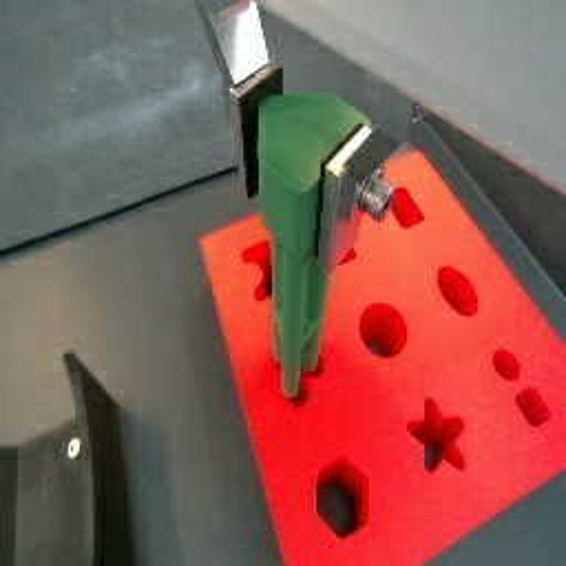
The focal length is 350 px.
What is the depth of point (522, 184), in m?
0.338
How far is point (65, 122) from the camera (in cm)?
36.9
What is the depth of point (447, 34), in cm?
6.2
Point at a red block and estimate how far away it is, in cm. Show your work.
Position in the image: (434, 403)
Endpoints: (244, 404), (547, 322)
Size in the image = sqrt((547 - 244)^2 + (404 - 322)^2) = 314 px
True size ≈ 22.9 cm
Depth = focal length * true size / size in the image = 350 * 22.9 / 314 = 25.5 cm
